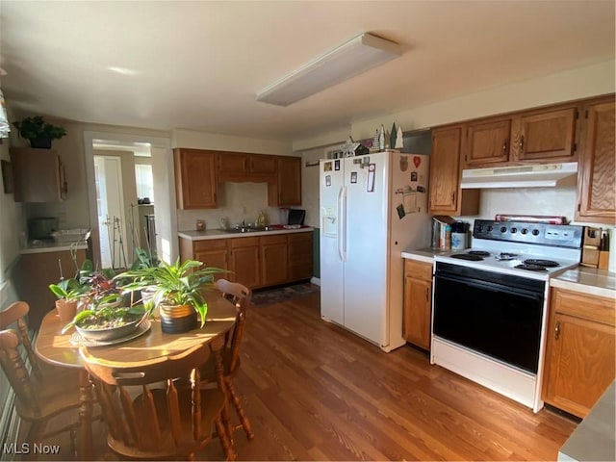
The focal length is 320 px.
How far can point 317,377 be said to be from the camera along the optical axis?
8.23 feet

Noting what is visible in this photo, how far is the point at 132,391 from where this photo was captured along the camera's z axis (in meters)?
2.31

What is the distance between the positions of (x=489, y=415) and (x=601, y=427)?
163cm

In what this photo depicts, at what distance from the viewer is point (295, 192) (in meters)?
5.17

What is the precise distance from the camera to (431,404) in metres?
2.18

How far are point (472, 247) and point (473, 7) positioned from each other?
6.83 ft

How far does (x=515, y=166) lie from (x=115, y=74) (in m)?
2.90

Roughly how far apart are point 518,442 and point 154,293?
2.21m

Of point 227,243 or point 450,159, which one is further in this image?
point 227,243

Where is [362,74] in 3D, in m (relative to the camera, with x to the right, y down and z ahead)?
(0.37, -1.06, 2.20)

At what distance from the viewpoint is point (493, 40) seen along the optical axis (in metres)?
1.72

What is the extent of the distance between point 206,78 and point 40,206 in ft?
8.96

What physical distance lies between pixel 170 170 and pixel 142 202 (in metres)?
2.48

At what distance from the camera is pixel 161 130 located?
415cm

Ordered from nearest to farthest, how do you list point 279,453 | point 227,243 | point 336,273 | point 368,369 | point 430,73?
1. point 279,453
2. point 430,73
3. point 368,369
4. point 336,273
5. point 227,243

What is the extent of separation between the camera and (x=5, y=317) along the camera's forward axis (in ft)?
5.42

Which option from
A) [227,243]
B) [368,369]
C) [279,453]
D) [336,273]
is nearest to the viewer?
[279,453]

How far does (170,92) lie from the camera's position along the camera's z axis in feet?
8.50

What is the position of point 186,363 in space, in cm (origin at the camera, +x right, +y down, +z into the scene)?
(-47, 51, 125)

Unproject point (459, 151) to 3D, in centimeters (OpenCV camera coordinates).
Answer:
(128, -67, 273)

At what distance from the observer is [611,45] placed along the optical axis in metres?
1.77

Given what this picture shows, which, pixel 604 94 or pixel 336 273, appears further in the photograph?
pixel 336 273

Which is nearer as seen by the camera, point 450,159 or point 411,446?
point 411,446
